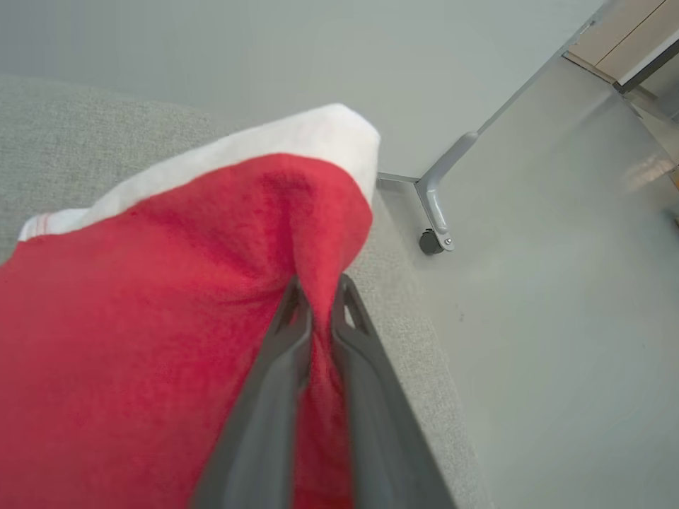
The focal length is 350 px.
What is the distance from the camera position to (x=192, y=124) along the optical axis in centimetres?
24.7

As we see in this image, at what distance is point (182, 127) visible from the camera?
9.42 inches

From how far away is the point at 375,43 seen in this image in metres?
0.528

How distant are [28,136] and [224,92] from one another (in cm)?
39.9

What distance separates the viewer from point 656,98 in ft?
9.810

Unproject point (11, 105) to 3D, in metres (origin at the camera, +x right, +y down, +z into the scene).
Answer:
(-0.193, -0.088, 0.183)

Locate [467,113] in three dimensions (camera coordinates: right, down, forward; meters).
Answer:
(0.251, -0.278, 0.706)

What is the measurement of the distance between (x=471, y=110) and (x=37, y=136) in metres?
0.708

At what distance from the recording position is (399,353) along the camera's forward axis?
0.232 meters

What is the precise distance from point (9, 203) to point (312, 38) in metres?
0.462

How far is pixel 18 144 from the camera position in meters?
0.172

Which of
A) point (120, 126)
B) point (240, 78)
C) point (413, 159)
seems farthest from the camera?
point (413, 159)

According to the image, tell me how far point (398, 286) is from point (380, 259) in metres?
0.025

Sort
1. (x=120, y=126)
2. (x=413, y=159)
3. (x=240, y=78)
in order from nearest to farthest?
(x=120, y=126) → (x=240, y=78) → (x=413, y=159)

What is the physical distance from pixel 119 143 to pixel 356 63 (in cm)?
44.6

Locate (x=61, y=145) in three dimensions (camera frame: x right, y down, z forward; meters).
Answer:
(-0.160, -0.063, 0.185)

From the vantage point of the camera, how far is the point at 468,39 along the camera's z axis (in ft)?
1.844

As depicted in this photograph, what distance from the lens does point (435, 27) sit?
1.741 feet

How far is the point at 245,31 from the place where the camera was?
462mm

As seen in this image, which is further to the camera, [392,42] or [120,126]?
[392,42]

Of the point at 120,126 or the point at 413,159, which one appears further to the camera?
the point at 413,159

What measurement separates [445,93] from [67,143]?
2.039ft
